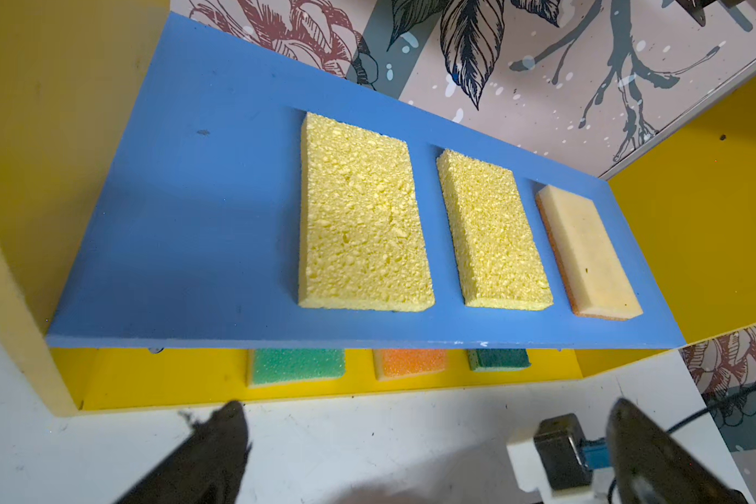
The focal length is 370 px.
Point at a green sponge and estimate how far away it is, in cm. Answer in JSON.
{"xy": [276, 366], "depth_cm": 27.3}
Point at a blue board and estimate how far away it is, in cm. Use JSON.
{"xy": [184, 265], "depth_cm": 17.1}
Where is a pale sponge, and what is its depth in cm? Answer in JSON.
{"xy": [364, 257], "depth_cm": 20.7}
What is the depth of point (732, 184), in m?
0.375
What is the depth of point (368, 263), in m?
0.207
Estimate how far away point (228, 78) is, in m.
0.242
